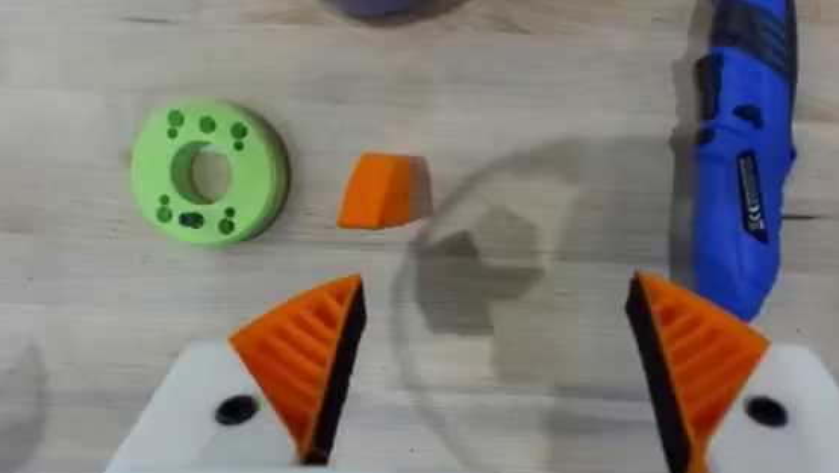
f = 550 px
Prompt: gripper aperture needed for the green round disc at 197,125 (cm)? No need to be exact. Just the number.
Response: 9

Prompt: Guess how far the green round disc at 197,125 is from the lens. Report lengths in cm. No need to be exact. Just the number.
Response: 33

